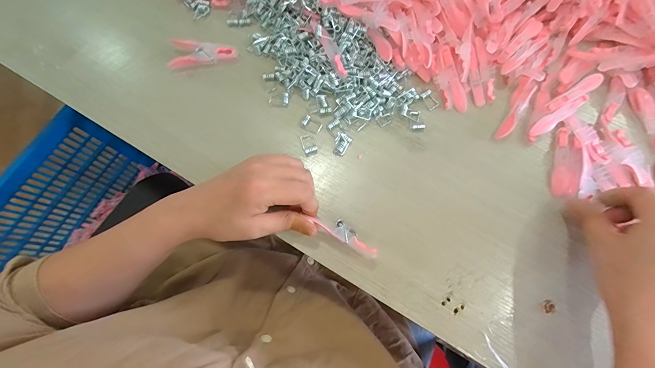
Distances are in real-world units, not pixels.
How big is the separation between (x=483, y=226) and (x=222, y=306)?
0.910 feet

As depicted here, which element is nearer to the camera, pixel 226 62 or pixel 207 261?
pixel 226 62

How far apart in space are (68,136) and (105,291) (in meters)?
0.620

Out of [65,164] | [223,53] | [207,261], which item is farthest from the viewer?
[65,164]

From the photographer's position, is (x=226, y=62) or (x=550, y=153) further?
(x=226, y=62)

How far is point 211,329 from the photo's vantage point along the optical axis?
0.281m

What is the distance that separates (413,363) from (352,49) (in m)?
0.384

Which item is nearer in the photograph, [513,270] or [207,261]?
[513,270]

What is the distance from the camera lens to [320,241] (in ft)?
0.942

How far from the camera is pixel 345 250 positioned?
28.4cm

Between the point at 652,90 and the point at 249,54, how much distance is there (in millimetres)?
468

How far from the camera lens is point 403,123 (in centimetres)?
32.8

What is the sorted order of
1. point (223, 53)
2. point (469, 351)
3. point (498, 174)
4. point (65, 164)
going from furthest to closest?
point (65, 164), point (223, 53), point (498, 174), point (469, 351)

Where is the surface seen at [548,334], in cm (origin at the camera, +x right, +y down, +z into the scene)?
(19.5, 13.3, 26.0)

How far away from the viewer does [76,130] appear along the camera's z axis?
69.9 cm

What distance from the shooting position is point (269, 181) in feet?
0.792

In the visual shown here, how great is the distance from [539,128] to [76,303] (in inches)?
18.96

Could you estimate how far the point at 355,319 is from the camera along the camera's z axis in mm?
335

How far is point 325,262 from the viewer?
28.1 cm

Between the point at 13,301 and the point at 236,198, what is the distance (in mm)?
211

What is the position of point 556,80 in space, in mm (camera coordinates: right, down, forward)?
(264, -119, 339)

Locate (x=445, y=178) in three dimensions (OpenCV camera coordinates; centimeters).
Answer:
(12.4, -0.6, 30.8)

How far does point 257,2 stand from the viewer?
0.362m
